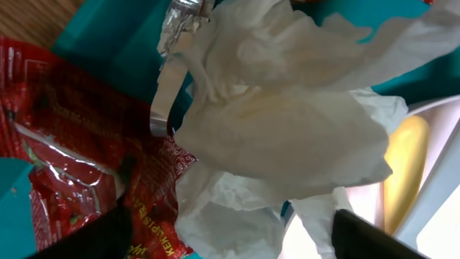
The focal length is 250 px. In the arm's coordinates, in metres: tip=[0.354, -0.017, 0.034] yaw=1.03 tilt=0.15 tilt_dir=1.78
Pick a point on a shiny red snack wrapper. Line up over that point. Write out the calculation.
Shiny red snack wrapper: at (65, 124)
Spot straight below the gripper: (230, 217)
Error right in the image ≈ -0.053 m
Error up in the image ≈ 0.038 m
Image right, in the arm's axes = (cos(yaw), sin(yaw)) = (cos(1.03), sin(1.03)) = (0.515, 0.857)
Image up, in the arm's axes = (-sin(yaw), cos(yaw)) = (-0.857, 0.515)
Move = error right * image right + error up * image up = -0.053 * (0.515, 0.857) + 0.038 * (-0.857, 0.515) = (-0.060, -0.026) m
Target = tip + move = (0.354, -0.017) + (-0.060, -0.026) = (0.294, -0.043) m
Distance to move = sqrt((-0.060)^2 + (-0.026)^2) = 0.065 m
Lined up already (within 0.02 m)? 0.065 >= 0.02, so no
